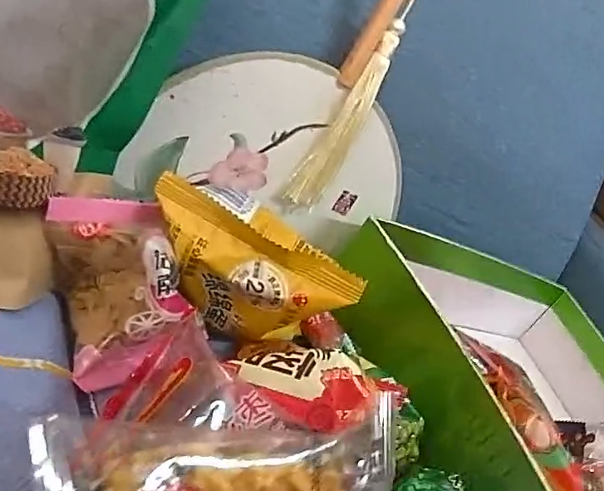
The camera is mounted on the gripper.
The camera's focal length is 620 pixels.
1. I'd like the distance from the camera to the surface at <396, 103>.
36.0 cm
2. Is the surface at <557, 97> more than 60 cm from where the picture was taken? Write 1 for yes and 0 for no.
0
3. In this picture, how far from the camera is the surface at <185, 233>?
23.6 cm
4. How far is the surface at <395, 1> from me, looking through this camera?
29.9 cm
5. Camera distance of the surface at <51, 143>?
20.6 cm
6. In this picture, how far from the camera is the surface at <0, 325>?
20.6 cm
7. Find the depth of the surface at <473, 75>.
38.9 cm
